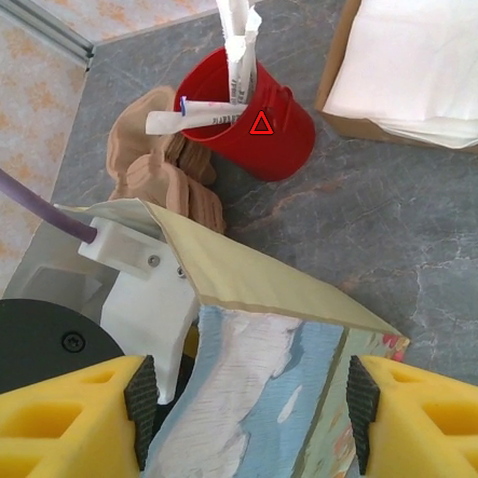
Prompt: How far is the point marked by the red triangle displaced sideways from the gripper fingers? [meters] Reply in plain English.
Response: Roughly 0.010 meters right.

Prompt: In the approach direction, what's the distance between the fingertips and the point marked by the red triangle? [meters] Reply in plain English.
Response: Still 0.300 meters.

